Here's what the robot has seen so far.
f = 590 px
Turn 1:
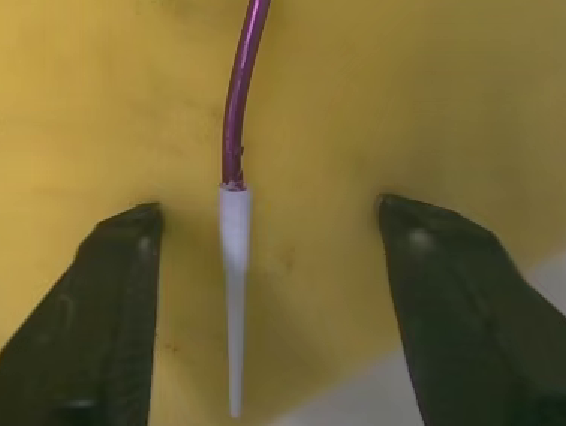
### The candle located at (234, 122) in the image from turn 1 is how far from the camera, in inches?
About 3.7 in from the camera.

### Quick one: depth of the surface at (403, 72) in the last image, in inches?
Looks like 3.8 in.

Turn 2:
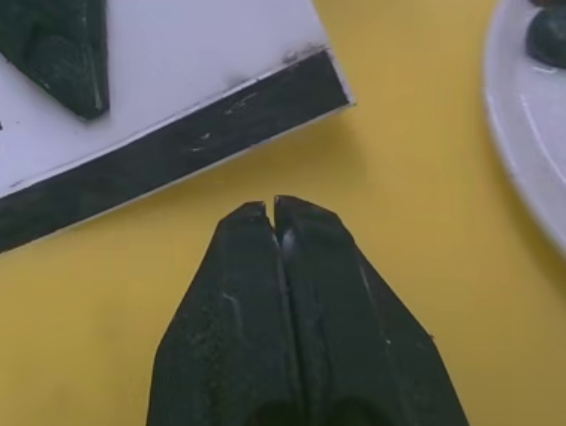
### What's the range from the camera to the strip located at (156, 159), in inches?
Close to 4.4 in.

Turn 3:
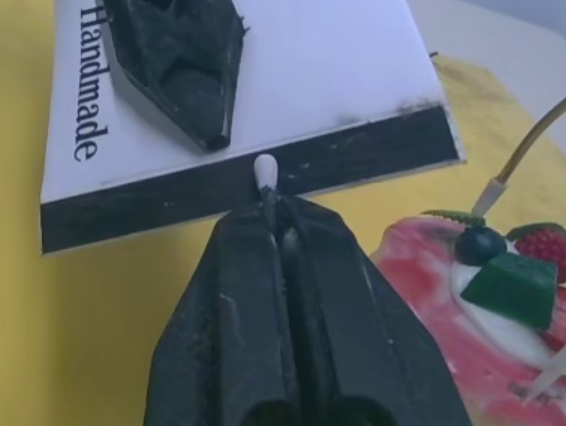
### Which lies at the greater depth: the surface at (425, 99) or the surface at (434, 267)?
The surface at (434, 267) sits farther back.

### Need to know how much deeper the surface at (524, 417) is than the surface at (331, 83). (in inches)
It's 1.8 in farther away.

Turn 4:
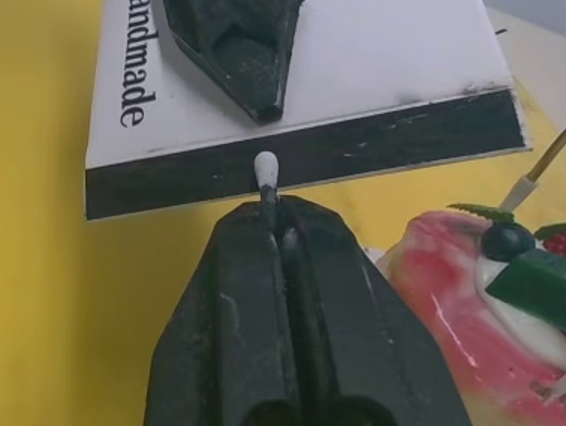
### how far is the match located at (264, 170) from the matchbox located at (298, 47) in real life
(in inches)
Best guess: 1.2 in.

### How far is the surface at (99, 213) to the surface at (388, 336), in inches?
They're about 2.8 in apart.

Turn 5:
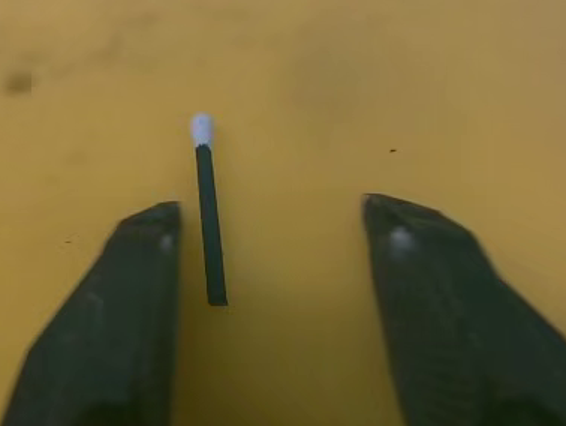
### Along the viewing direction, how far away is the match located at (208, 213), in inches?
About 4.3 in from the camera.

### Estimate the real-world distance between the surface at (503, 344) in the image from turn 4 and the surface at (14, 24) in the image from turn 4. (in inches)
10.2 in or so.

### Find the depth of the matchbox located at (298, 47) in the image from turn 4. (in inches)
Approximately 4.8 in.

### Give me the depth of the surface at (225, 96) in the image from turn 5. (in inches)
I'd estimate 5.0 in.

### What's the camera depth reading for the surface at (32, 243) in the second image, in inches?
It's roughly 4.5 in from the lens.

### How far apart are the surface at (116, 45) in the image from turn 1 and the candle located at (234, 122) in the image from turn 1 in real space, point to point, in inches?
Estimated: 0.9 in.

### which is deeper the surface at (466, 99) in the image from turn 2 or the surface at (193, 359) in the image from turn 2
The surface at (466, 99) in the image from turn 2 lies farther out.

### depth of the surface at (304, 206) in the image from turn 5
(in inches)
Looks like 4.5 in.

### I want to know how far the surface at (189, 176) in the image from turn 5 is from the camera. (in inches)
I'd estimate 4.6 in.

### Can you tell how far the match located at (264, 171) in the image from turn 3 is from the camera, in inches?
Roughly 4.5 in from the viewpoint.

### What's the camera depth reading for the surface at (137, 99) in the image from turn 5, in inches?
It's roughly 5.0 in from the lens.

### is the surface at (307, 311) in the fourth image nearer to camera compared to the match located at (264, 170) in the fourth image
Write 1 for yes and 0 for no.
1

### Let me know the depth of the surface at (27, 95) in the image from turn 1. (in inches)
Roughly 3.7 in.

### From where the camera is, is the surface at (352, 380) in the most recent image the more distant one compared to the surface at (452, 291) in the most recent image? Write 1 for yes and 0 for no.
1

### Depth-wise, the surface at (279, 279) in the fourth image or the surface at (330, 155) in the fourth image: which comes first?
The surface at (279, 279) in the fourth image is in front.

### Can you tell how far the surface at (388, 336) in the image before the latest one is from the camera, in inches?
Depth: 2.7 in.

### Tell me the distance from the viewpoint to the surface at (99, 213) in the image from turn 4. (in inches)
Roughly 4.6 in.

